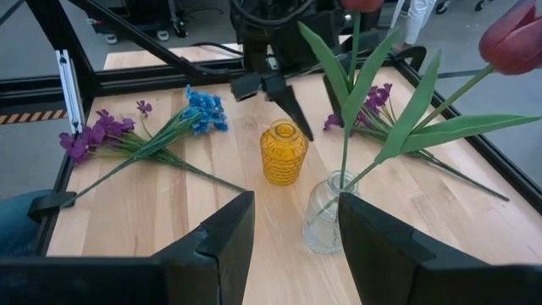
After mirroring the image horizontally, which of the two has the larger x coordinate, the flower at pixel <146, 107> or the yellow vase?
The flower.

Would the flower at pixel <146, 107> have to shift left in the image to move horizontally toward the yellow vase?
No.

